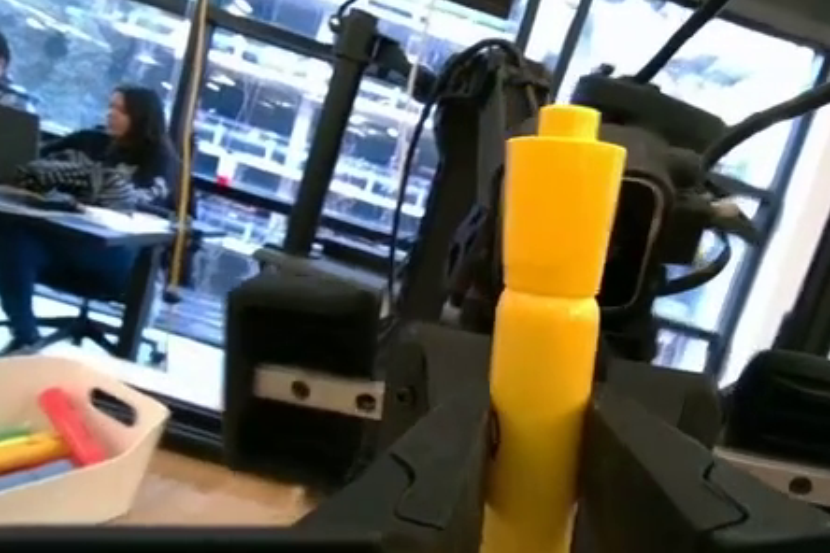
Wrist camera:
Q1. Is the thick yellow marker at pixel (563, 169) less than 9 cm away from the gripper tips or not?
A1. Yes.

